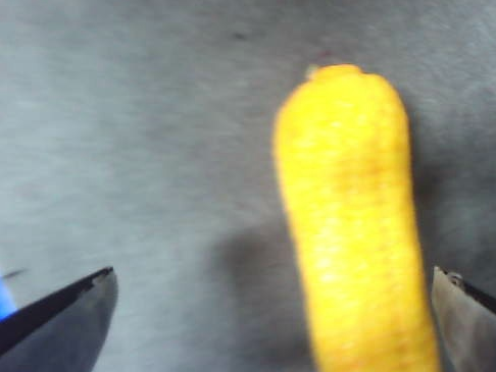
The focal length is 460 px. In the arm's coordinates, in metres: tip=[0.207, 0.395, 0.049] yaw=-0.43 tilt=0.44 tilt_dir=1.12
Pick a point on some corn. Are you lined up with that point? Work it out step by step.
Corn: pixel (358, 256)
Going straight down, the gripper lands at: (282, 269)
Error right in the picture ≈ 0.022 m
Error up in the picture ≈ 0.008 m
Picture right, in the arm's axes = (cos(yaw), sin(yaw)) = (cos(-0.43), sin(-0.43)) = (0.909, -0.417)
Picture up, in the arm's axes = (-sin(yaw), cos(yaw)) = (0.417, 0.909)
Move = error right × picture right + error up × picture up = 0.022 × (0.909, -0.417) + 0.008 × (0.417, 0.909) = (0.023, -0.002) m
Target = tip + move = (0.207, 0.395) + (0.023, -0.002) = (0.230, 0.393) m
Distance to move = √(0.023² + (-0.002)²) = 0.023 m
Lined up (within 0.02 m)? 0.023 ≥ 0.02, so no
